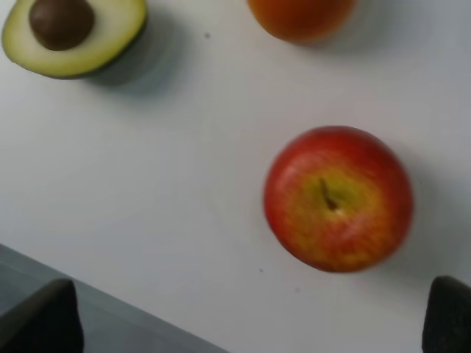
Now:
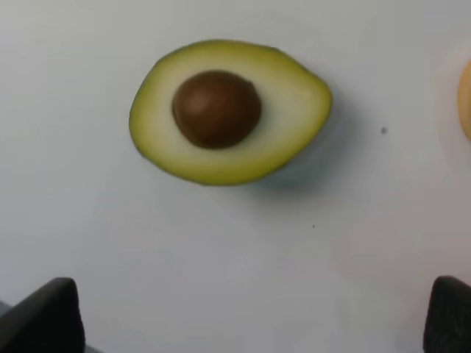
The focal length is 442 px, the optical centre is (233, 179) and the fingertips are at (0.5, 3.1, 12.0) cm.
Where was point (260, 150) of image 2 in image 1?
[97, 48]
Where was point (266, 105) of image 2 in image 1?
[97, 13]
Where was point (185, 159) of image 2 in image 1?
[42, 59]
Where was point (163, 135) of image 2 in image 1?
[24, 44]
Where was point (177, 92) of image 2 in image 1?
[30, 9]
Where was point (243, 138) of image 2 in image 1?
[83, 40]
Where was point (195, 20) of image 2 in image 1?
out of view
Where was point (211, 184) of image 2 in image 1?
[63, 77]
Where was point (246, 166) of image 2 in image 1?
[88, 61]
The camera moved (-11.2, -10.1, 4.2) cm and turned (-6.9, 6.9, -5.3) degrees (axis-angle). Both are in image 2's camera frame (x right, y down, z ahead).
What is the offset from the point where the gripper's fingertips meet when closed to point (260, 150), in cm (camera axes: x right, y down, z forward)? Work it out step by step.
Same point in image 1: (97, 48)
Lens distortion: small
Without the rotation = (97, 48) rotated by (6.9, -6.9, 5.3) degrees = (45, -36)
Disparity in x = 45 - 260 = -215 px
Pixels from centre = 45 - 233 = -188 px
Depth = (focal length * move right - pixels from centre * move ahead) / disparity = (442 * (-11.2) - (-188) * 4.2) / (-215) = (-4950.4 - (-789.6)) / (-215) = -4160.8 / (-215) = 19.4 cm
Right of the camera = (x - centre x) * depth / focal length = (260 - 233) * 19.4 / 442 = 1.2 cm
Down from the camera = (y - centre y) * depth / focal length = (150 - 179) * 19.4 / 442 = -1.3 cm
Offset = (right, down, depth) - fingertips = (1.2, -1.3, 19.4) - (0.5, 3.1, 12.0) = (0.7, -4.4, 7.4) cm
If I closed now, would that point be between the fingertips? no
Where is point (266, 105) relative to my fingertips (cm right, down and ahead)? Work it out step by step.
Same point in image 1: (97, 13)
Lens distortion: small
Without the rotation = (97, 13) rotated by (6.9, -6.9, 5.3) degrees = (47, -76)
Disparity in x = 47 - 266 = -219 px
Pixels from centre = 47 - 233 = -186 px
Depth = (focal length * move right - pixels from centre * move ahead) / disparity = (442 * (-11.2) - (-186) * 4.2) / (-219) = (-4950.4 - (-781.2)) / (-219) = -4169.2 / (-219) = 19.0 cm
Right of the camera = (x - centre x) * depth / focal length = (266 - 233) * 19.0 / 442 = 1.4 cm
Down from the camera = (y - centre y) * depth / focal length = (105 - 179) * 19.0 / 442 = -3.2 cm
Offset = (right, down, depth) - fingertips = (1.4, -3.2, 19.0) - (0.5, 3.1, 12.0) = (0.9, -6.3, 7.0) cm
If I closed now, would that point be between the fingertips? no
